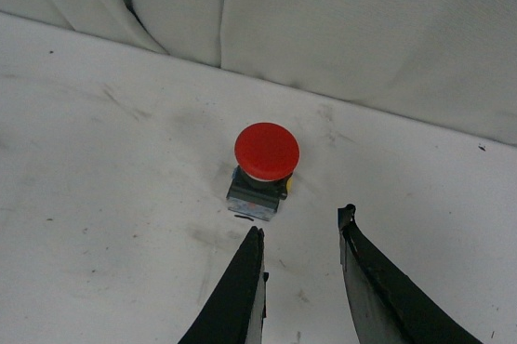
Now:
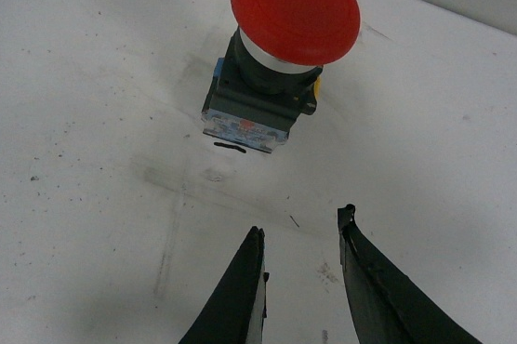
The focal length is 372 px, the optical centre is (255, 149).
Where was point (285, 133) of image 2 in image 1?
[274, 210]
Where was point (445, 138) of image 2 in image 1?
[392, 209]
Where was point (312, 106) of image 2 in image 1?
[285, 195]
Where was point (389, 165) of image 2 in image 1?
hidden
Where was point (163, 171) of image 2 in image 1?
[204, 232]
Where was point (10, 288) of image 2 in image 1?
[123, 295]
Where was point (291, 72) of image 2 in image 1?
[266, 181]
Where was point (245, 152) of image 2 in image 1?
[253, 220]
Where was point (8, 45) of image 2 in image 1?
[122, 161]
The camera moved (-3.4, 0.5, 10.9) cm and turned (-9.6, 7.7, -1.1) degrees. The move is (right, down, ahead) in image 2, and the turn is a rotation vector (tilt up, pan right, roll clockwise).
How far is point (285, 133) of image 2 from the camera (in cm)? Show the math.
In image 1: (274, 210)
Lens distortion: small
With the camera's turn undone = (274, 210) rotated by (9.6, -7.7, 1.1) degrees = (223, 147)
Disparity in x = 223 − 285 = -62 px
Pixels from centre = 223 − 255 = -32 px
Depth = (focal length × move right − pixels from centre × move ahead) ÷ disparity = (372 × (-3.4) − (-32) × 10.9) ÷ (-62) = (-1264.8 − (-348.8)) ÷ (-62) = -916 ÷ (-62) = 14.8 cm
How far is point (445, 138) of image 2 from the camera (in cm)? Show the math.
In image 1: (392, 209)
Lens distortion: small
With the camera's turn undone = (392, 209) rotated by (9.6, -7.7, 1.1) degrees = (336, 147)
Disparity in x = 336 − 445 = -109 px
Pixels from centre = 336 − 255 = 81 px
Depth = (focal length × move right − pixels from centre × move ahead) ÷ disparity = (372 × (-3.4) − 81 × 10.9) ÷ (-109) = (-1264.8 − 882.9) ÷ (-109) = -2147.7 ÷ (-109) = 19.7 cm
